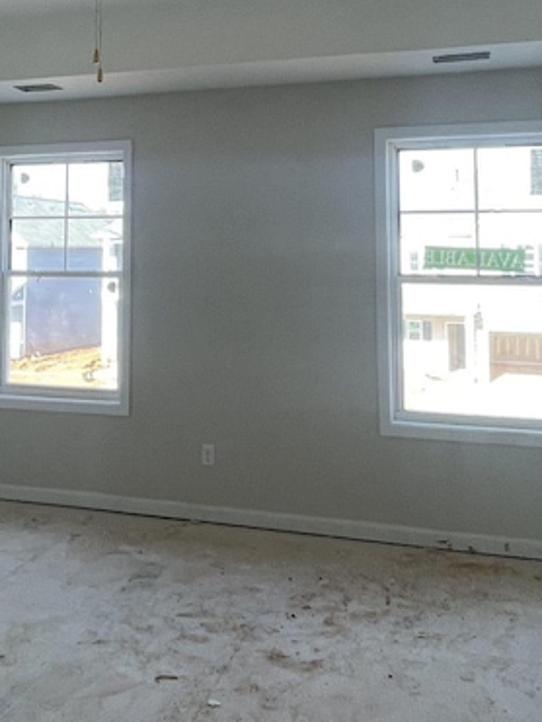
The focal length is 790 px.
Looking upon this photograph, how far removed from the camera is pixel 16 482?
16.9ft

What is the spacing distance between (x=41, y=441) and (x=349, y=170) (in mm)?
2555

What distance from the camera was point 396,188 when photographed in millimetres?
4457

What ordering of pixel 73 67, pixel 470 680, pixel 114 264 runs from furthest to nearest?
pixel 114 264 > pixel 73 67 > pixel 470 680

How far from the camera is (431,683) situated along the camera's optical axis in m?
3.19

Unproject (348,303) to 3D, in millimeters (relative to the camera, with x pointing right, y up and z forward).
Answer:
(422, 351, 4539)

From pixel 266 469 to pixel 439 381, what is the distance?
110 centimetres

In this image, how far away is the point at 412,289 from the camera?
4524 mm

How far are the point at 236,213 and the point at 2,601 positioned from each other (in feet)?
7.72

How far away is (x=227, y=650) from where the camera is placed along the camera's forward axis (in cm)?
336

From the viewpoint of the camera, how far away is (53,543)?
4428 millimetres

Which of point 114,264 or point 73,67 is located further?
point 114,264

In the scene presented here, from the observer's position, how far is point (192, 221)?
468cm

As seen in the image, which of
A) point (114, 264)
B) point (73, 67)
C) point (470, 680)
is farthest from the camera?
point (114, 264)

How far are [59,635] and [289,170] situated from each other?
2.64 metres

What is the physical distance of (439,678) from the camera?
324 cm

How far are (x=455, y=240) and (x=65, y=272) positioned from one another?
243cm

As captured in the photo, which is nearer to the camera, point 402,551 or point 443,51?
point 443,51

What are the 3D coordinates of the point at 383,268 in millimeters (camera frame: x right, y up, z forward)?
(613, 540, 4469)

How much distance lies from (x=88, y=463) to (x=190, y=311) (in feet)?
3.78

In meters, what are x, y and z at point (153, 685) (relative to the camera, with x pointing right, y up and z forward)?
(-0.44, -1.13, 3.09)

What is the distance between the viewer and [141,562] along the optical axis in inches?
165

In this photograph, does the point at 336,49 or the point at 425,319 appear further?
the point at 425,319
